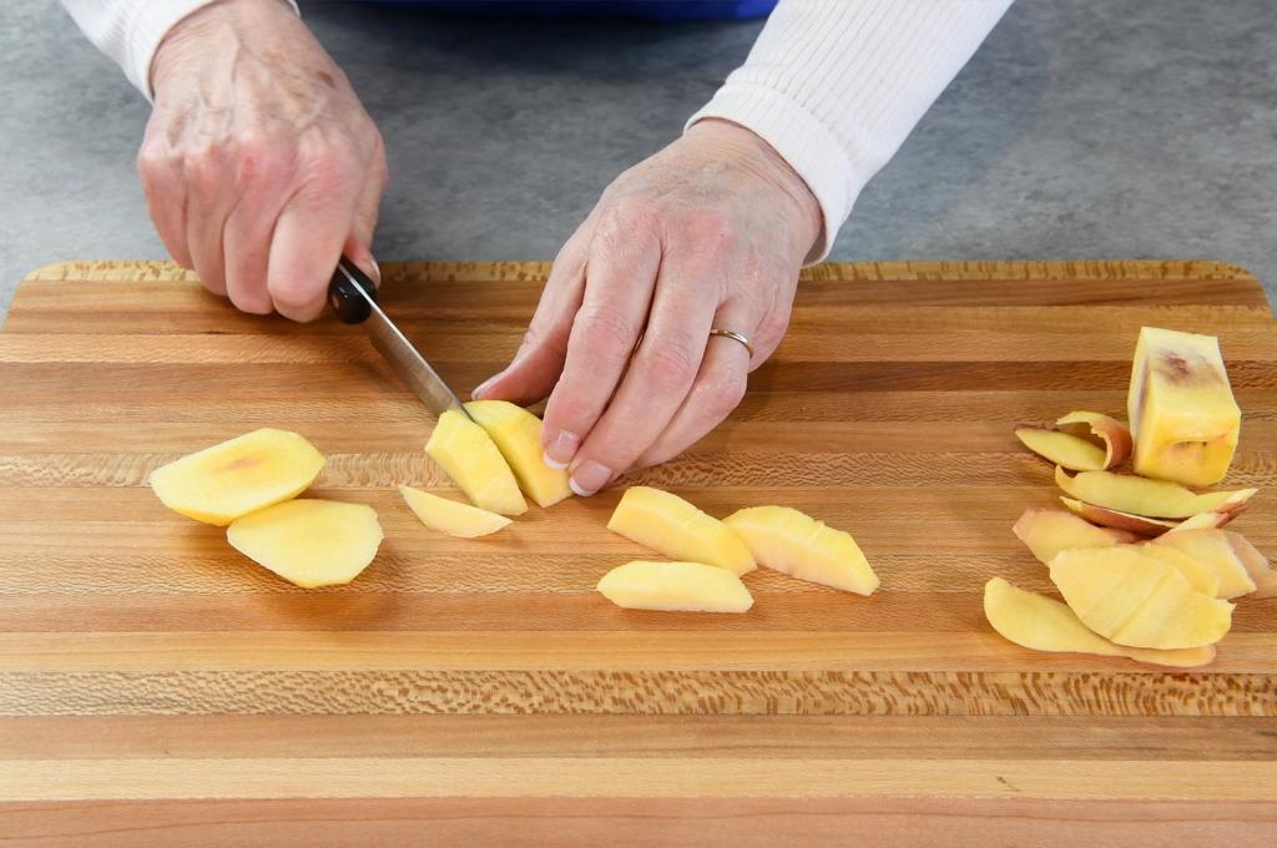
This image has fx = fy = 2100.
The spot at pixel (1024, 299) to the paring knife at (387, 337), how far?
31.5 cm

How far into the scene is the paring knife, counting from the camera?
97.2 cm

what is distance of the spot at pixel (1122, 216) to the camera
117.9 cm

What's the distance to the ribbed cuff at (797, 150) from the camera position?
98.8 cm

Could you estimate how far the spot at pixel (899, 519) is from the camera?
90.0 cm

Is the spot at pixel (548, 665) more remote from the camera than the spot at pixel (1024, 299)? (yes/no)
No

Checking: how far is the spot at pixel (548, 665) from the ribbed cuff at (797, 150)?
29.7 cm

